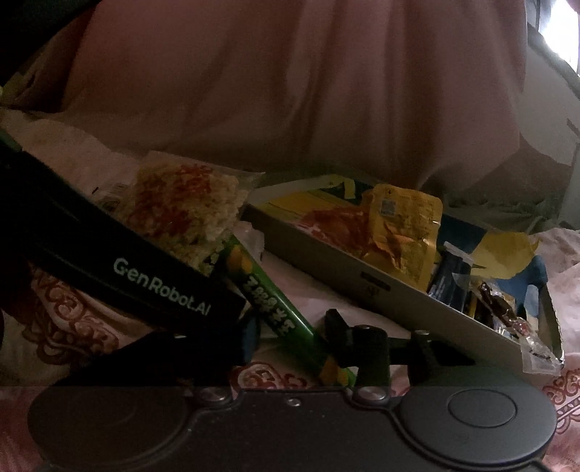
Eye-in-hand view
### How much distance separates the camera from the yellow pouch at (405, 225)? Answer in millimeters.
Approximately 204 mm.

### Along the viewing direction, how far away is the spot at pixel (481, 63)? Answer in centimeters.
About 24.9 cm from the camera.

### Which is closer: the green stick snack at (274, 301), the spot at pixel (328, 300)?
Looks like the green stick snack at (274, 301).

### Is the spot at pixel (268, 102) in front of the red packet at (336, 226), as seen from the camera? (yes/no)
no

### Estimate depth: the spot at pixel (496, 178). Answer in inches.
Approximately 18.1 in.

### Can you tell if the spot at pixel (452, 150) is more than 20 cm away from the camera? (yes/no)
yes

